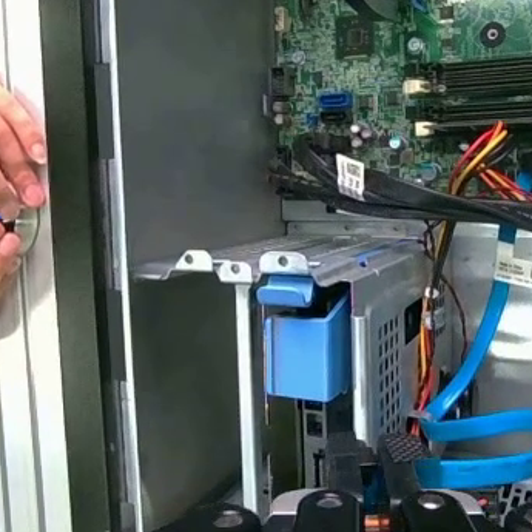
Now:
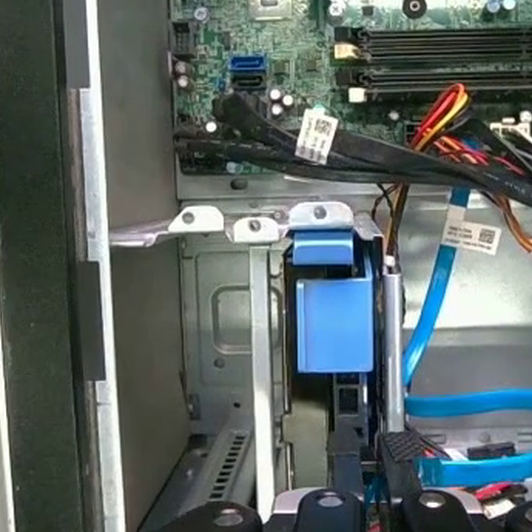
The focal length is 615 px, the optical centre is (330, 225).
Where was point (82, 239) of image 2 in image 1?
[110, 273]
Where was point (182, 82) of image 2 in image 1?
[278, 120]
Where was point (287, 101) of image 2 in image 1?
[366, 134]
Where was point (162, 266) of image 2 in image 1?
hidden
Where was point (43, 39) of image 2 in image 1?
[79, 125]
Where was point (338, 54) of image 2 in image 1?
[408, 90]
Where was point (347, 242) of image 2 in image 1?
[303, 288]
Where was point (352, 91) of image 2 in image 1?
[418, 125]
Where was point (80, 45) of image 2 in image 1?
[107, 126]
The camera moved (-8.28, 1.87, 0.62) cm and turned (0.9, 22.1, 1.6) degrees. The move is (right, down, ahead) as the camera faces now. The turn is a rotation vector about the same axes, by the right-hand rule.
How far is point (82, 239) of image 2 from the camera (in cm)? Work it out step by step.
In image 1: (110, 273)
Lens distortion: small
Without the rotation = (110, 273) rotated by (-0.9, -22.1, -1.6) degrees = (-218, 308)
Shift in x = -218 - 82 = -300 px
Pixels from centre = -218 - 330 = -548 px
Depth = (focal length × move right - pixels from centre × move ahead) / shift = (615 × (-8.28) - (-548) × 0.62) / (-300) = (-5092.2 - (-339.76)) / (-300) = -4752.44 / (-300) = 15.8 cm
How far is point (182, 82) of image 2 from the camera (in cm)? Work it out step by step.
In image 1: (278, 120)
Lens distortion: small
Without the rotation = (278, 120) rotated by (-0.9, -22.1, -1.6) degrees = (15, 123)
Shift in x = 15 - 182 = -167 px
Pixels from centre = 15 - 330 = -315 px
Depth = (focal length × move right - pixels from centre × move ahead) / shift = (615 × (-8.28) - (-315) × 0.62) / (-167) = (-5092.2 - (-195.3)) / (-167) = -4896.9 / (-167) = 29.3 cm
